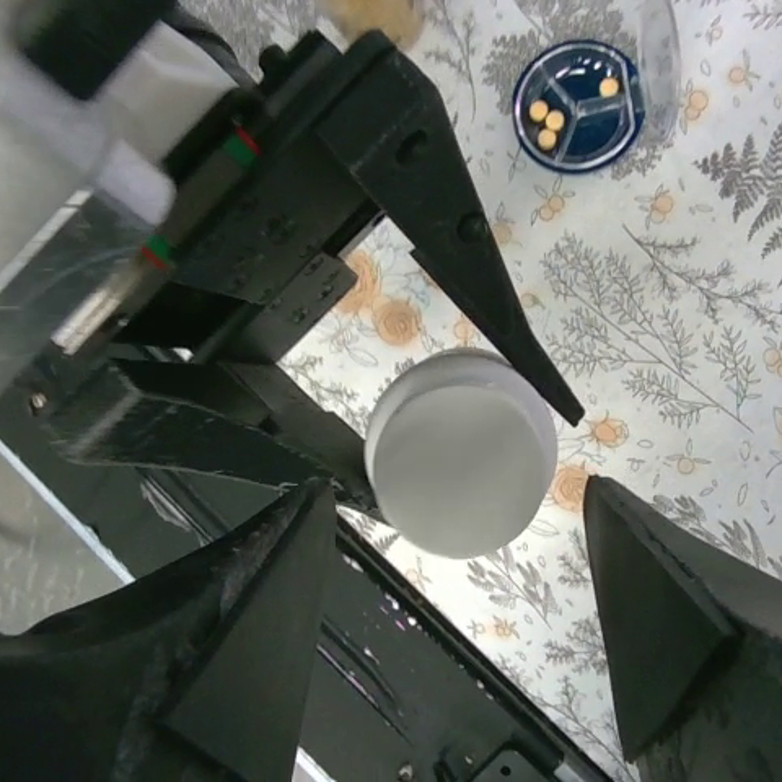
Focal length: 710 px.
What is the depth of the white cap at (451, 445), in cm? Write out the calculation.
Physical size: about 4.6 cm
Opposite edges: (391, 385), (528, 522)
Apparent size = sqrt((528 - 391)^2 + (522 - 385)^2) = 194 px
Distance = focal length * physical size / apparent size = 710 * 4.6 / 194 = 16.8 cm
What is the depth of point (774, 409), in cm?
39.4
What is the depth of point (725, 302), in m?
0.396
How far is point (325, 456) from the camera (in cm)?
18.4
